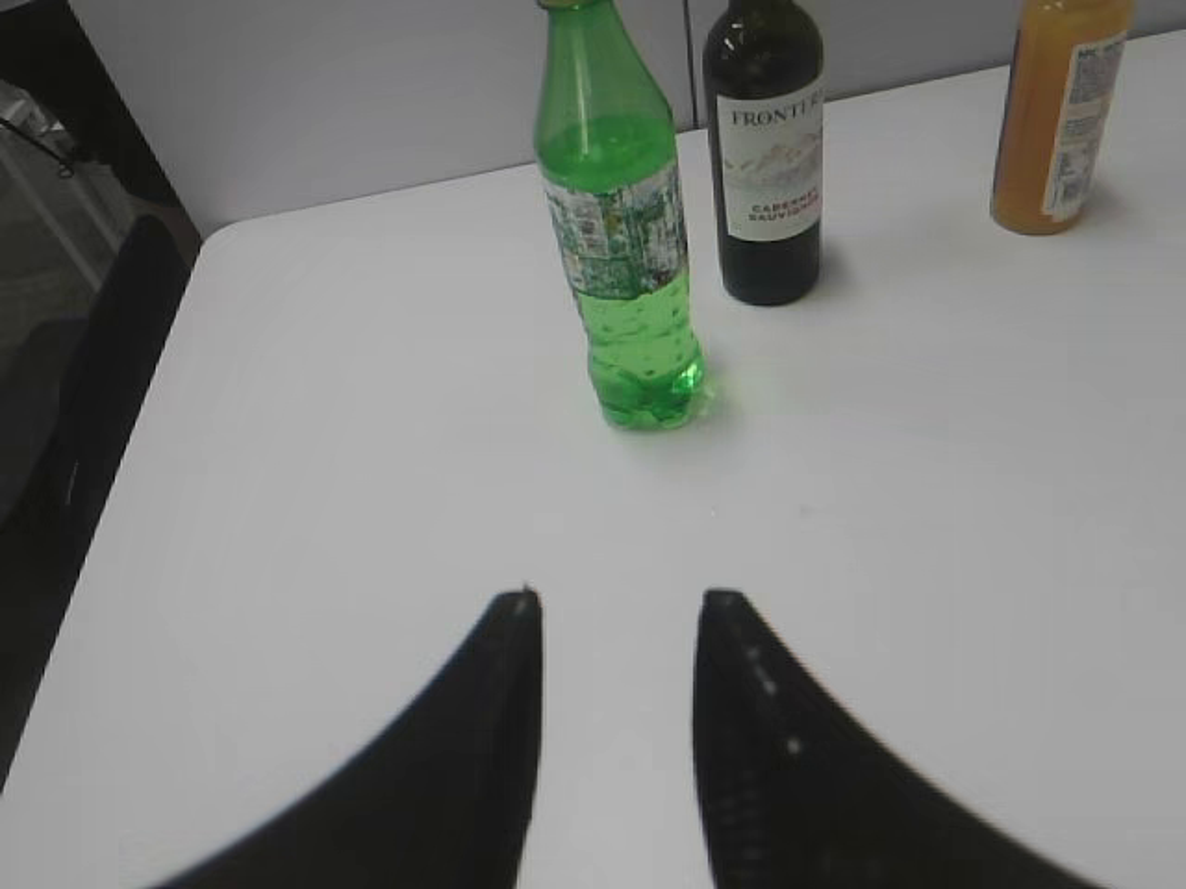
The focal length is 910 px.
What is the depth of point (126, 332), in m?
0.763
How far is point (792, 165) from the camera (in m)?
0.481
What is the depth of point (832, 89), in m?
0.725
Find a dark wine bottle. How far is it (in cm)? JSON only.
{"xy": [768, 158], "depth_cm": 47.7}
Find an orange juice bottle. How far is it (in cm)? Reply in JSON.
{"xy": [1059, 112], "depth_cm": 51.6}
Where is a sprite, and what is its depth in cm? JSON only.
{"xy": [623, 241], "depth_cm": 40.5}
